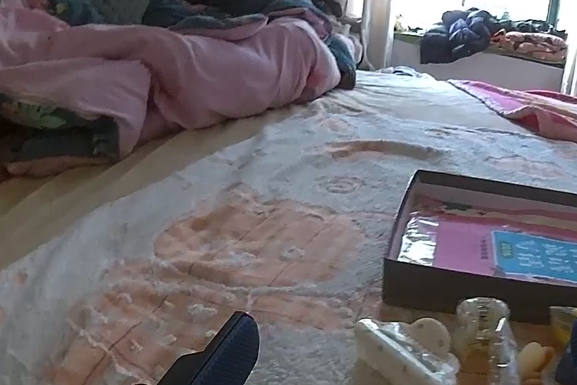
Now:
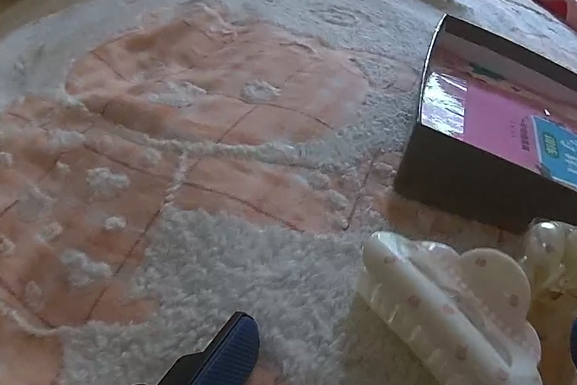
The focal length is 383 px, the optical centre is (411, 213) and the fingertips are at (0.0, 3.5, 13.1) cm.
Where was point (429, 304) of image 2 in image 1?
[387, 348]
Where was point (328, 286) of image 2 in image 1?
[341, 355]
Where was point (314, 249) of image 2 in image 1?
[332, 338]
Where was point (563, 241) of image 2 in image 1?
[479, 307]
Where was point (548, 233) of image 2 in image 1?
[469, 305]
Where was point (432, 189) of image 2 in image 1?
[408, 298]
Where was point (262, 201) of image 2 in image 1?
[300, 316]
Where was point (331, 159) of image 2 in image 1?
[342, 289]
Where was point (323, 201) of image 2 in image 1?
[338, 313]
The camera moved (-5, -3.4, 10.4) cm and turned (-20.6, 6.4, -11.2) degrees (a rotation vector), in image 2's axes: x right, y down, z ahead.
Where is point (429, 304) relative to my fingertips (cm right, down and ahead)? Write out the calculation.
In image 1: (387, 348)
Lens distortion: too large to triangulate
Estimated depth ≈ 11.6 cm
Right of the camera = (x - centre x) * depth / focal length = (429 - 411) * 11.6 / 383 = 0.5 cm
Down from the camera = (y - centre y) * depth / focal length = (304 - 213) * 11.6 / 383 = 2.8 cm
From the fingertips = (right, down, depth) - fingertips = (0.5, 2.8, 11.6) - (0.0, 3.5, 13.1) = (0.5, -0.7, -1.5) cm
Between the fingers? maybe
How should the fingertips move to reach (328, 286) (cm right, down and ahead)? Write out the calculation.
In image 1: (341, 355)
Lens distortion: too large to triangulate
Estimated depth ≈ 13.8 cm
Right of the camera = (x - centre x) * depth / focal length = (328 - 411) * 13.8 / 383 = -3.0 cm
Down from the camera = (y - centre y) * depth / focal length = (286 - 213) * 13.8 / 383 = 2.6 cm
From the fingertips = (right, down, depth) - fingertips = (-3.0, 2.6, 13.8) - (0.0, 3.5, 13.1) = (-3.0, -0.9, 0.7) cm
Between the fingers? maybe
